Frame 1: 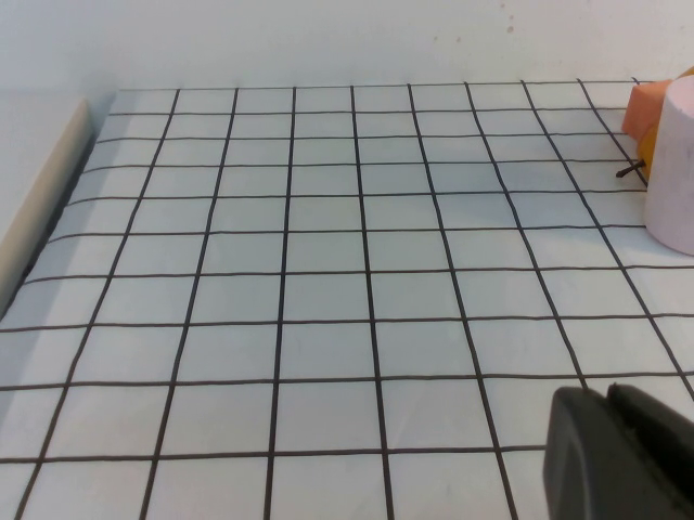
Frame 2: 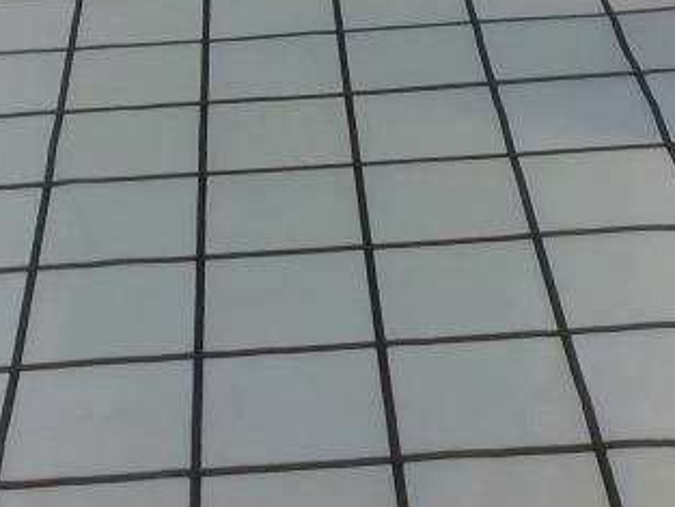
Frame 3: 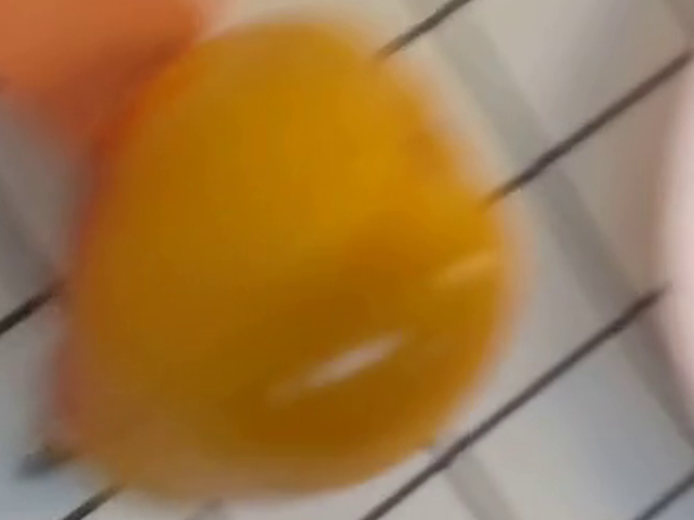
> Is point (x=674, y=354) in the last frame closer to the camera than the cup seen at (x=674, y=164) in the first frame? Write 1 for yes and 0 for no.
1
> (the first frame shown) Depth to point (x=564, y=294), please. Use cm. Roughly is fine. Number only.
38
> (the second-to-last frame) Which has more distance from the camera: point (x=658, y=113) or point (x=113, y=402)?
point (x=658, y=113)
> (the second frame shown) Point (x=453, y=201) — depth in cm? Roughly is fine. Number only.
41
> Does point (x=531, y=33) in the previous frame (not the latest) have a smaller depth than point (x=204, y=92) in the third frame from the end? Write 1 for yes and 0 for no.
1
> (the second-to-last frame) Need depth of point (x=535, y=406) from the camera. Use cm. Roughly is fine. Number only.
34
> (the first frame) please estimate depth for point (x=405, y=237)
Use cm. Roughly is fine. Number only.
42
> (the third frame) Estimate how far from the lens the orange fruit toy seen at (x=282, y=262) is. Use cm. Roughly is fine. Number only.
22
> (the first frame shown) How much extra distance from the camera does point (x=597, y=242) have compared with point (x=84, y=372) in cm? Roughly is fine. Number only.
8
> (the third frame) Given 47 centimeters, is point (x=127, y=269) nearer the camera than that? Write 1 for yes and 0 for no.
1
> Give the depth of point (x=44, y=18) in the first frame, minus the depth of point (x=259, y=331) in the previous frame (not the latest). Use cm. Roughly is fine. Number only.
17
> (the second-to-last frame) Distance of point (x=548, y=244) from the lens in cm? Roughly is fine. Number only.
39
